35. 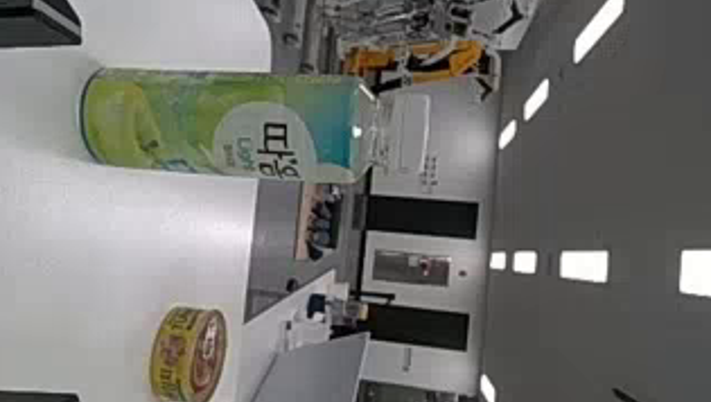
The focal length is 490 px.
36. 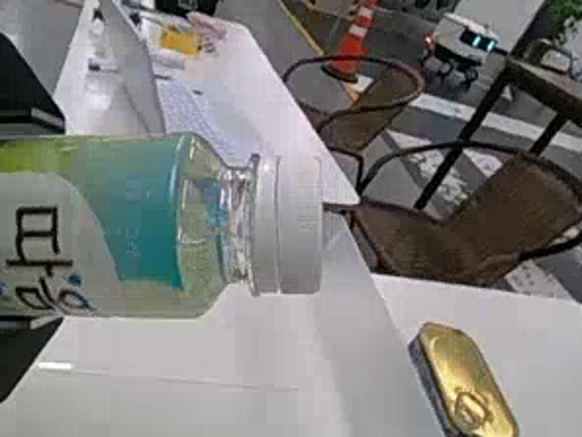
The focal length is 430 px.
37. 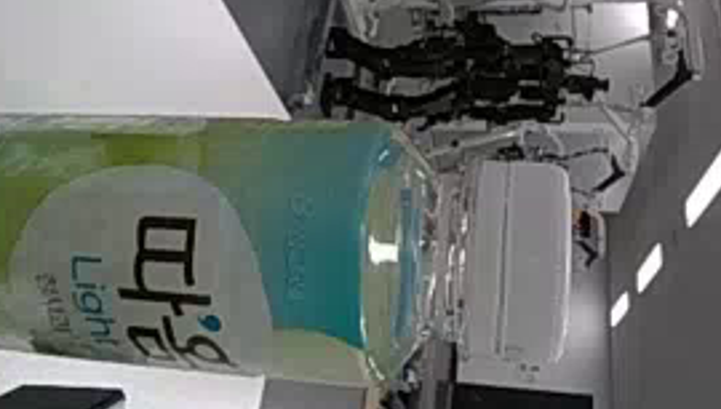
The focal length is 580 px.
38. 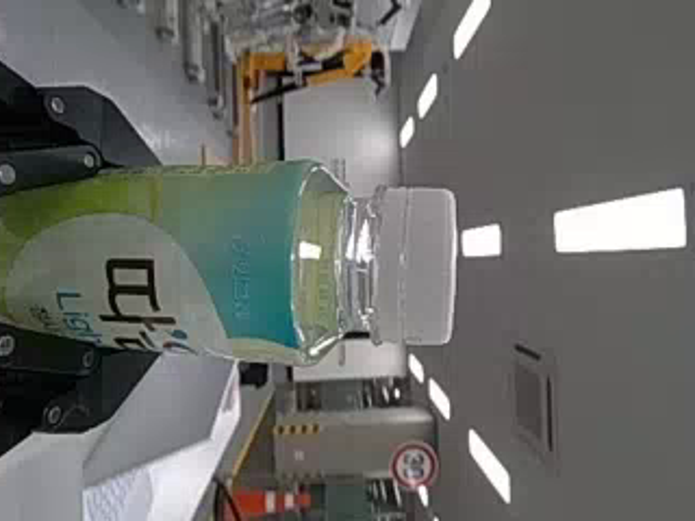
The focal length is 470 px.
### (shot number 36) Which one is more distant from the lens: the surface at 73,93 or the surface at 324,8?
surface at 324,8

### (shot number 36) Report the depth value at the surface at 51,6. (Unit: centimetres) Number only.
326

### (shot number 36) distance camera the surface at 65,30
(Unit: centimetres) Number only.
300

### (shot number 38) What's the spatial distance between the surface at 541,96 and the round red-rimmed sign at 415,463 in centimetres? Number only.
346

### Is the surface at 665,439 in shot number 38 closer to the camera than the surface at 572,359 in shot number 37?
yes

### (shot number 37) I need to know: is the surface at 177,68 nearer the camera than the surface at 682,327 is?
yes

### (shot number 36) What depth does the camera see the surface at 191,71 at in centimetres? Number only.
110

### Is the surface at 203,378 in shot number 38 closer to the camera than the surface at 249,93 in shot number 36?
yes

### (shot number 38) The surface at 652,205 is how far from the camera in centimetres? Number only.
233

